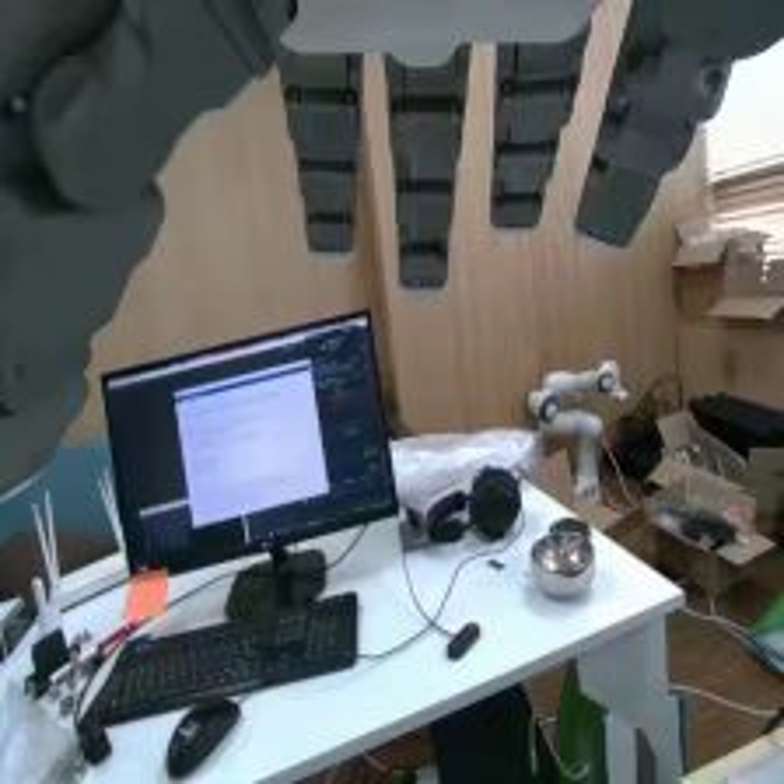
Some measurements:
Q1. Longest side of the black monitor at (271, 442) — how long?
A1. 54.0 cm

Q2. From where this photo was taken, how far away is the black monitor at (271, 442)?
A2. 97.3 cm

